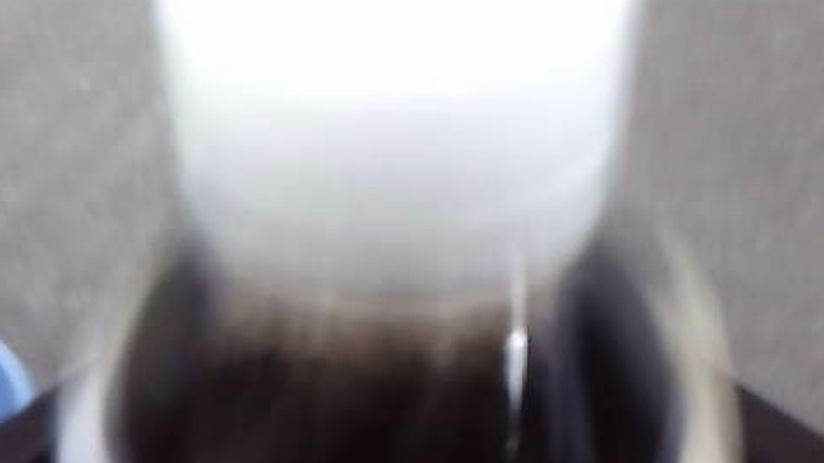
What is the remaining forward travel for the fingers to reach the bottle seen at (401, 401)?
0.126 metres
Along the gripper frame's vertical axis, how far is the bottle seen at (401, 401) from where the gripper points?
down 0.112 metres
